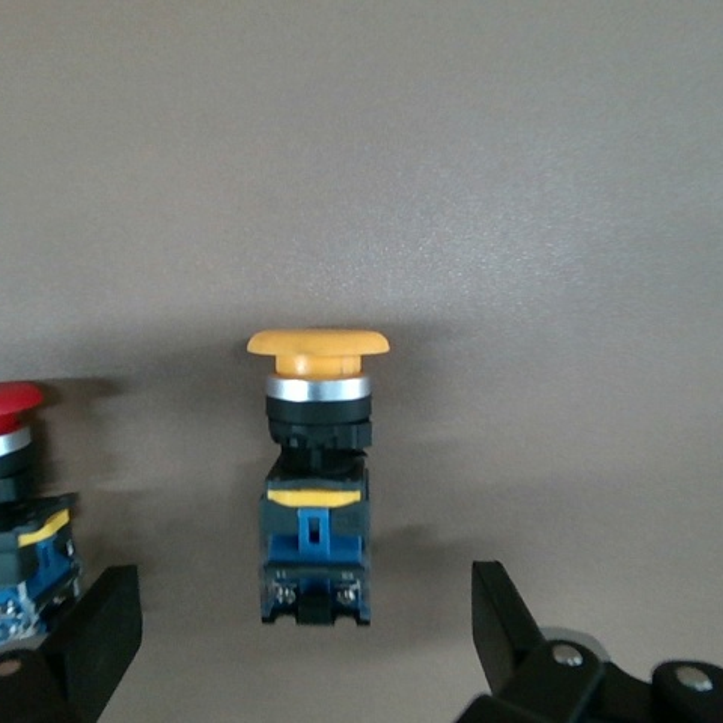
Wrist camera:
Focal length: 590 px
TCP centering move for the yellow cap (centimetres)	right by 0.1, up by 6.3
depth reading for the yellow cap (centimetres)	15.5
